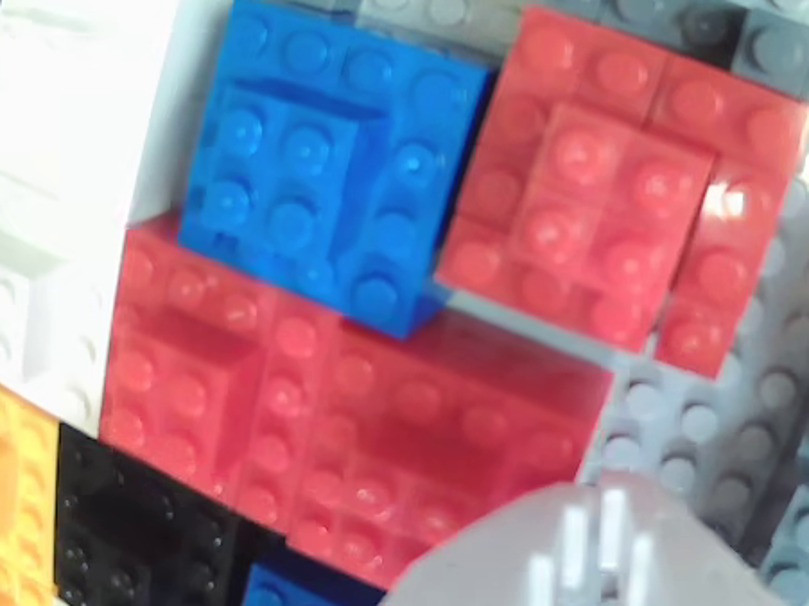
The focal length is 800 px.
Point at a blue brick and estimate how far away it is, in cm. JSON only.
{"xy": [336, 128], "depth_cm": 8.7}
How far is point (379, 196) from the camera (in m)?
0.096
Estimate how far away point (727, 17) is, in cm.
9.6
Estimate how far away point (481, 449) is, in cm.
9.9
